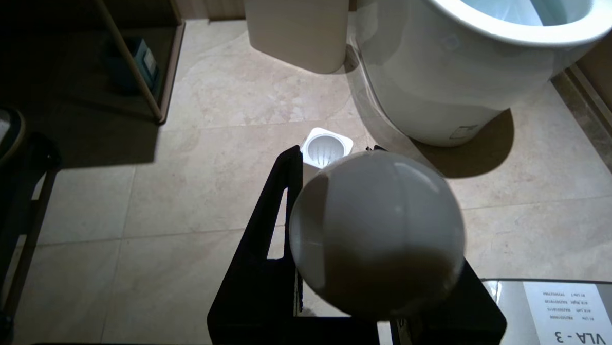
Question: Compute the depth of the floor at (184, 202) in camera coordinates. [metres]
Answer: 0.808 m

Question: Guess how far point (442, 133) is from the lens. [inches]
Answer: 32.8 in

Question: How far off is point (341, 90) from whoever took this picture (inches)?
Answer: 39.3 in

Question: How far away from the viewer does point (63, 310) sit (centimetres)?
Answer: 68.2 cm

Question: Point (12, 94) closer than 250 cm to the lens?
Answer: yes

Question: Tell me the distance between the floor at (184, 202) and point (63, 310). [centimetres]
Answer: 32.4 cm

